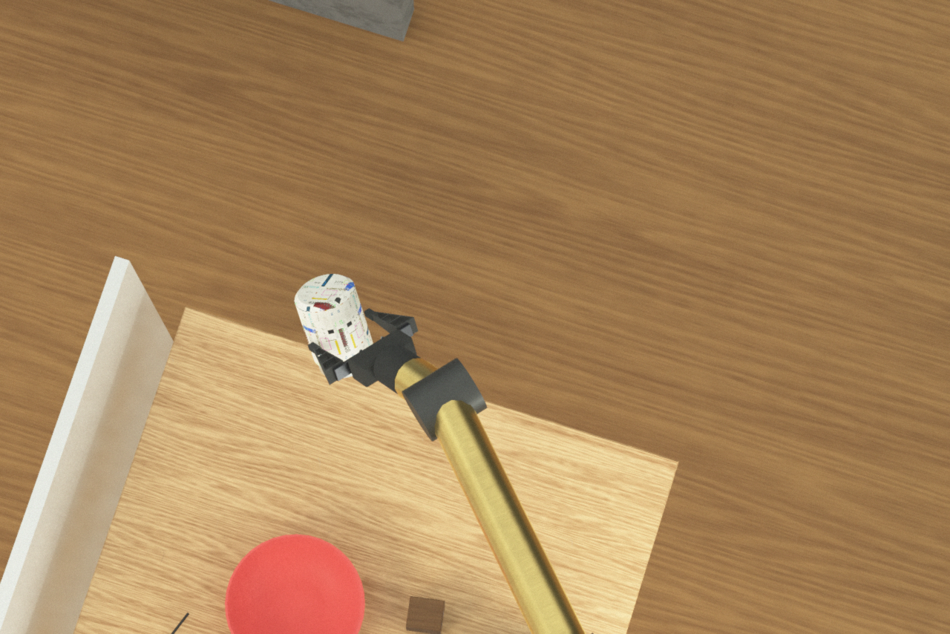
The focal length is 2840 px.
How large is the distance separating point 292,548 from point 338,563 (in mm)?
65

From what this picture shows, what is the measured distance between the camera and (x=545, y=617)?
3.27 metres

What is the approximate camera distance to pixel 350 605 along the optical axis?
12.537 ft

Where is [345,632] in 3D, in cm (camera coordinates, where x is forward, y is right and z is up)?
(381.1, -17.4, -42.4)

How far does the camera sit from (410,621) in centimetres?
378.4

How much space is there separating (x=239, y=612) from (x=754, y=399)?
1326 millimetres

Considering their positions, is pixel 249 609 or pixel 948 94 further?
pixel 948 94

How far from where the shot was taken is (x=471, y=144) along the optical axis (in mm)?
4931

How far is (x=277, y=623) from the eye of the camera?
383.5cm

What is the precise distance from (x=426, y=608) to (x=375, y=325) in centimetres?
114.9

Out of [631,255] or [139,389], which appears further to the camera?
[631,255]

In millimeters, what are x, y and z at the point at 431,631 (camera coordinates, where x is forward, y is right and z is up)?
(3796, -58, -421)

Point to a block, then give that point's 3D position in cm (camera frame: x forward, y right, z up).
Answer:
(425, 615), at (378.5, -6.6, -39.9)

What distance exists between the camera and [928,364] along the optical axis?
15.936ft

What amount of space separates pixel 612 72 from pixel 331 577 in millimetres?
1431

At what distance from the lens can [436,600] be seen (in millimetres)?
3789

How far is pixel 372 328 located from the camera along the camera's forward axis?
4.87 metres
